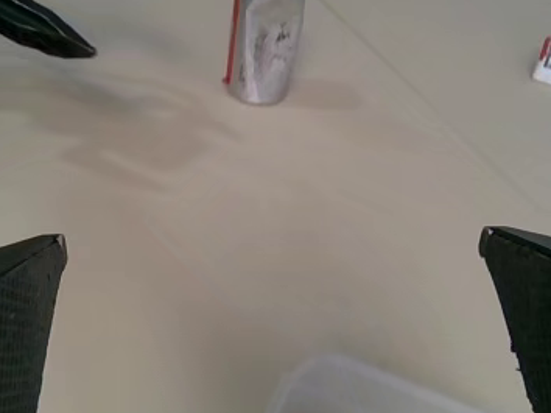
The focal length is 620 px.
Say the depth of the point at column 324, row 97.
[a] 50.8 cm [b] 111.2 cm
a
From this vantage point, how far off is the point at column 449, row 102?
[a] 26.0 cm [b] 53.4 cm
b
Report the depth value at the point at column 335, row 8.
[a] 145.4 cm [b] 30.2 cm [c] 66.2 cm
c
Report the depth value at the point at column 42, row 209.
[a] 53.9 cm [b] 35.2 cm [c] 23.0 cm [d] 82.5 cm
b
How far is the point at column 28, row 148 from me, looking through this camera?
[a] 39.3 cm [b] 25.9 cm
a
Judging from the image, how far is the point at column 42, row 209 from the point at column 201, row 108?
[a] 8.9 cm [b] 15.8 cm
b
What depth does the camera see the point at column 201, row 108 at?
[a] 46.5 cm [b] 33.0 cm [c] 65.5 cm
a
